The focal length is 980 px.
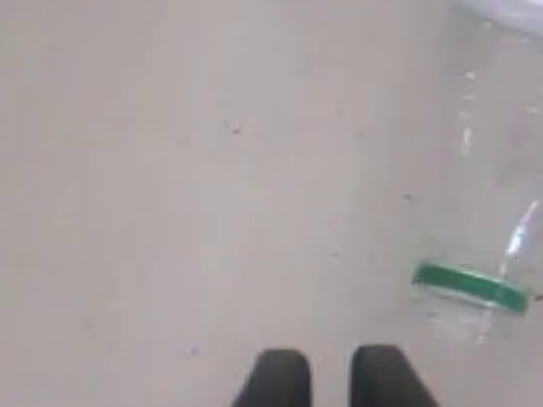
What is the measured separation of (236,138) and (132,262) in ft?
0.17

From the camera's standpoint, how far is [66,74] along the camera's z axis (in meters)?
0.33

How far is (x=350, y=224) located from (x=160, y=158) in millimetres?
64

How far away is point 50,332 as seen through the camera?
0.31m

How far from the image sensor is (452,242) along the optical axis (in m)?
0.29

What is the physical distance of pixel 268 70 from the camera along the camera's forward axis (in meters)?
0.32

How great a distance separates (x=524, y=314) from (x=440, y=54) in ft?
0.28

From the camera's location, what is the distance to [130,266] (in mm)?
309

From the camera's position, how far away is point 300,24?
0.32 meters

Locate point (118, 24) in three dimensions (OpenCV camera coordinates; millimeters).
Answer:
(-50, -58, 327)

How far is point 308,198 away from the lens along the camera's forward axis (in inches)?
11.98

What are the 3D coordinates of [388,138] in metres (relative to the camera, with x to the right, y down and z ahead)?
(0.036, -0.020, 0.304)

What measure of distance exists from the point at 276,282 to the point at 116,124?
7.4 cm

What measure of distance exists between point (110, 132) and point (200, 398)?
0.295 feet

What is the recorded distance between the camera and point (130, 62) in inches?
12.74

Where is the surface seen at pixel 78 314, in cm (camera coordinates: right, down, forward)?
(-6.0, 3.4, 30.8)

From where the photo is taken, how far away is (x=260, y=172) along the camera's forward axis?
309 millimetres
